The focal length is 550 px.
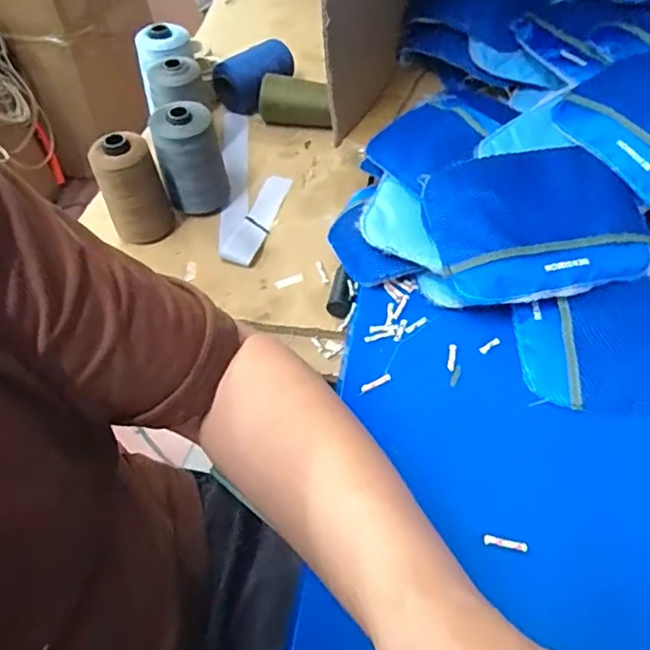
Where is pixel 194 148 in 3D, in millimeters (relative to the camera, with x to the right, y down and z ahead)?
(-134, -182, 552)

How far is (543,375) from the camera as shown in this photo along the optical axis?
47.0 centimetres

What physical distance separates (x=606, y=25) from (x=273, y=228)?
0.46 metres

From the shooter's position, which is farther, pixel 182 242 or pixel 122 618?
pixel 182 242

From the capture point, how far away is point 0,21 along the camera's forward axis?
4.533ft

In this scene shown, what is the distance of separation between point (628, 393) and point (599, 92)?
1.052 ft

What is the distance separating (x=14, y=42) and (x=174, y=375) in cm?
157.0

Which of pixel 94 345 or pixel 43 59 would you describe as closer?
pixel 94 345

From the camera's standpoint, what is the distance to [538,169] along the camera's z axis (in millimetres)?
525

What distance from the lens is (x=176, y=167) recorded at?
56.8 cm

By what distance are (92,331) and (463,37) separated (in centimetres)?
61.7

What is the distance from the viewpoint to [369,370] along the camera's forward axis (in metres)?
0.47

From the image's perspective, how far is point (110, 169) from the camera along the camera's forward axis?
1.697ft

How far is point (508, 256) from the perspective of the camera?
474mm

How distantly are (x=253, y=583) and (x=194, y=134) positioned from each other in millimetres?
424

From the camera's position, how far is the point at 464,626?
0.19 metres

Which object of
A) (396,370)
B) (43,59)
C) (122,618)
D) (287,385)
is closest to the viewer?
(287,385)

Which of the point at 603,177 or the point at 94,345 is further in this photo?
the point at 603,177

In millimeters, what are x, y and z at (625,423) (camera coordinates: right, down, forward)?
(240, 78, 443)

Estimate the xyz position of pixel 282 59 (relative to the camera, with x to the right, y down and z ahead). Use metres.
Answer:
(-0.059, -0.360, 0.728)

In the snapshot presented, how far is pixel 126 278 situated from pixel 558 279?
14.24 inches

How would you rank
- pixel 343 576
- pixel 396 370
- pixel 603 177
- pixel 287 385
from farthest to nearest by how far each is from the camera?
pixel 603 177 > pixel 396 370 > pixel 287 385 > pixel 343 576

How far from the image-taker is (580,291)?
476 millimetres
